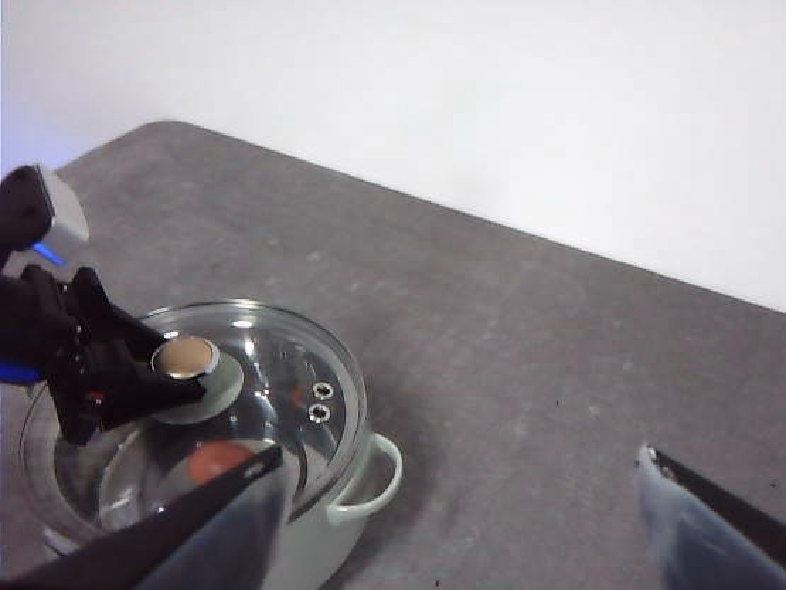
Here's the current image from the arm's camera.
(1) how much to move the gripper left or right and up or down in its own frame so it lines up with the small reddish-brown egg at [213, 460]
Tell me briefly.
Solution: Shift 195 mm left and 197 mm down.
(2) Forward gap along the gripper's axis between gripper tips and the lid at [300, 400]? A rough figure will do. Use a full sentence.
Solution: Ignoring sideways offset, the lid at [300, 400] is ahead of the fingertips along the approach axis by 377 mm.
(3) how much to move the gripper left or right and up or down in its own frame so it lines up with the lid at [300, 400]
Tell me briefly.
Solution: Go 140 mm left and 176 mm down.
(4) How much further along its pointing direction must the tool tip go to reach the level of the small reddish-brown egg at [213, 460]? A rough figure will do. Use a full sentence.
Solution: The forward offset of the small reddish-brown egg at [213, 460] from the gripper's fingertips along the gripper's axis is 317 mm.
